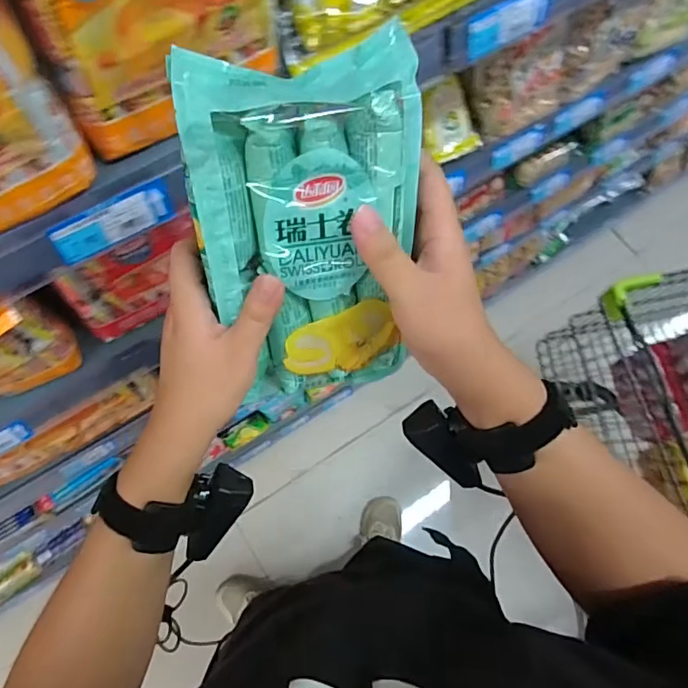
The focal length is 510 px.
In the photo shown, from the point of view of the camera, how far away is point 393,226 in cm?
31.8

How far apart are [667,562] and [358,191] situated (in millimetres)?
307

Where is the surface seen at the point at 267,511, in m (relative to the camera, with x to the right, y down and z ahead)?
(-0.233, 0.496, 1.478)

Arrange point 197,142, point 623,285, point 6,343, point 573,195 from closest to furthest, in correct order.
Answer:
1. point 197,142
2. point 6,343
3. point 623,285
4. point 573,195

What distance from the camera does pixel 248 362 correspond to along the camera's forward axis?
0.319m

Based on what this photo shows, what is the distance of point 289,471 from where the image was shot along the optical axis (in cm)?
152.8

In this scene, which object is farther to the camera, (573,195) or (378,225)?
(573,195)

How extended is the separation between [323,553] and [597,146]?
1251mm

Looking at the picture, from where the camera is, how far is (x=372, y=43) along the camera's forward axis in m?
0.281

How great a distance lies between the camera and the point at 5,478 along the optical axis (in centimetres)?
78.3

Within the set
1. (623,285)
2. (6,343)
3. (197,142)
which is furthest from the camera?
(623,285)

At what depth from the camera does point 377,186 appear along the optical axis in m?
0.303

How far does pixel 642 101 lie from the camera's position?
112.4cm

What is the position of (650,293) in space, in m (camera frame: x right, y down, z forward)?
(0.562, -0.092, 1.016)

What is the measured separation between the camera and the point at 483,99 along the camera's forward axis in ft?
2.521

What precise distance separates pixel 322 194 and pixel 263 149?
4.2 centimetres

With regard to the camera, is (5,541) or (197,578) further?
(197,578)

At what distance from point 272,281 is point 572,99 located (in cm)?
74.8

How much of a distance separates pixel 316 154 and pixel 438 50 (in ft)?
1.002

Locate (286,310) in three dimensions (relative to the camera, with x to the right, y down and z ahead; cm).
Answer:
(-3.9, -2.2, 33.1)

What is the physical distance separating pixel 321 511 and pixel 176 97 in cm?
143.5

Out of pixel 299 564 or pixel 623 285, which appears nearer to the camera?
pixel 623 285

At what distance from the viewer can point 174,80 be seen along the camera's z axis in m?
0.250
